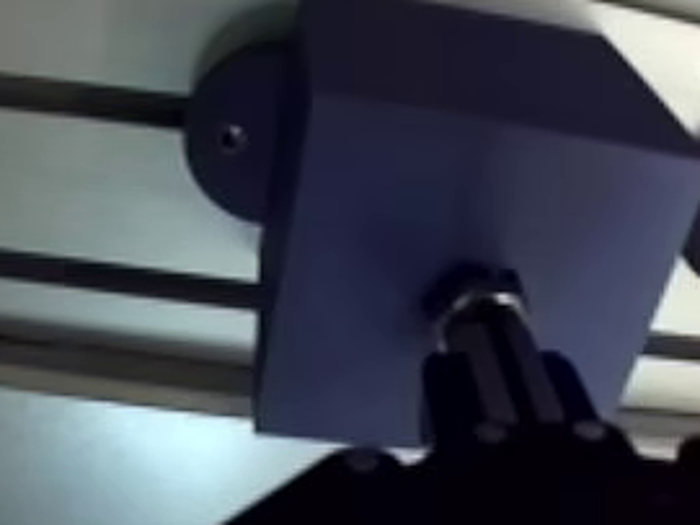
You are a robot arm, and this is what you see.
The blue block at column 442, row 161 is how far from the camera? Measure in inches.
about 6.7 inches

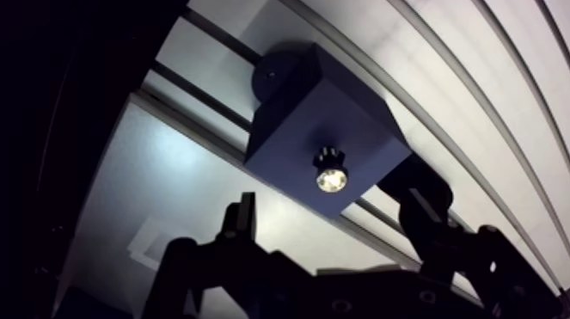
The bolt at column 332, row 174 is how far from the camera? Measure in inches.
about 7.1 inches

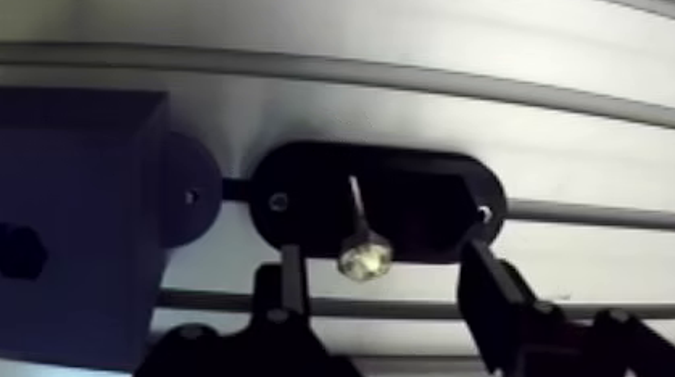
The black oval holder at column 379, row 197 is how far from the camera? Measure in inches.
about 9.4 inches

